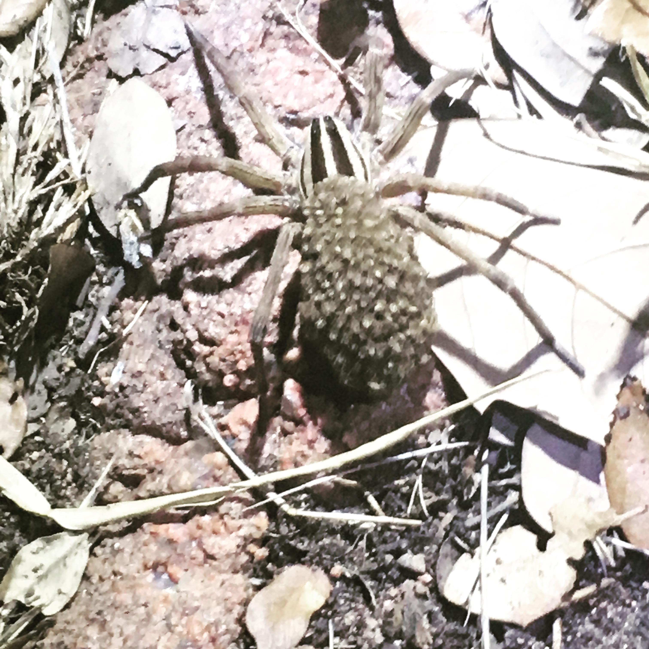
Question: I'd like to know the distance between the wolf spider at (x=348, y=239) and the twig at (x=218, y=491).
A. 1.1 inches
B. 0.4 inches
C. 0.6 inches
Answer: A.

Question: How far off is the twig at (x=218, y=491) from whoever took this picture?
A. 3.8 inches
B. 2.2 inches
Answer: A.

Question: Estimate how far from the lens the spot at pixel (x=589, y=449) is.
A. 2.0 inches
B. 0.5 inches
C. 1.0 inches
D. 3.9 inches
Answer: D.

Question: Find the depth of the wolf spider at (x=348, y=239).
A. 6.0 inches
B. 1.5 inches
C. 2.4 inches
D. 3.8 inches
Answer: D.

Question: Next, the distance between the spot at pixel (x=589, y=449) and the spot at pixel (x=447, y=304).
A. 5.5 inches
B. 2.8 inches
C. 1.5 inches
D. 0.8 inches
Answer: D.

